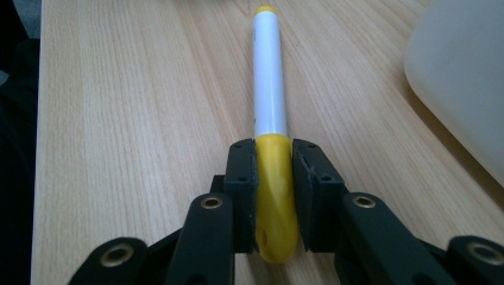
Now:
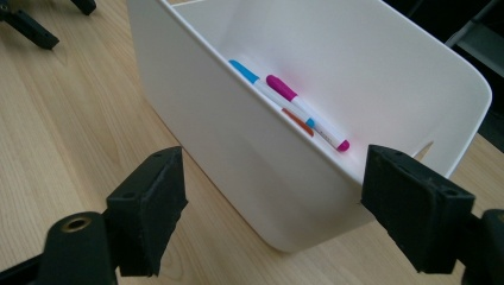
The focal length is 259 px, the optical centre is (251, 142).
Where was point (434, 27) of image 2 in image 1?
out of view
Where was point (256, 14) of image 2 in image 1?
out of view
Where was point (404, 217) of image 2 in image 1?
on the gripper
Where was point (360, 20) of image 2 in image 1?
out of view
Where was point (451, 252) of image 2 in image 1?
on the gripper
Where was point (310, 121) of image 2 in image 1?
out of view
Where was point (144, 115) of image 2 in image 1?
[397, 122]
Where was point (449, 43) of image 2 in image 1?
out of view
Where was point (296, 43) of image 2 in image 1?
out of view
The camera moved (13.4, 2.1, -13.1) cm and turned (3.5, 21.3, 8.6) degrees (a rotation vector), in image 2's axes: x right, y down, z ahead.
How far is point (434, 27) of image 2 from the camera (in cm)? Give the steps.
Match in image 1: out of view, so can't triangulate
Depth ≈ 178.1 cm
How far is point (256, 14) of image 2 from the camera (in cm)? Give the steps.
Match in image 1: out of view, so can't triangulate
Depth ≈ 31.7 cm
